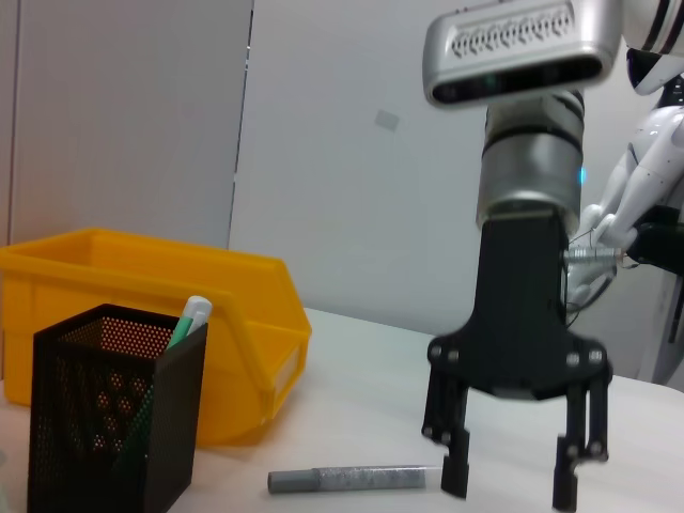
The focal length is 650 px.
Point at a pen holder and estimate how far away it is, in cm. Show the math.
Pixel: (114, 400)
Opposite edges: (31, 406), (196, 414)
Size in pixels = √((196 − 31)² + (414 − 406)²) = 165 px
Real size ≈ 9.7 cm
Distance = focal length × real size ÷ size in pixels = 650 × 9.7 ÷ 165 = 38.2 cm
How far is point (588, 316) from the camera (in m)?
2.408
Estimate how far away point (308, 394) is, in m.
0.605
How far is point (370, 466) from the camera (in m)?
0.467
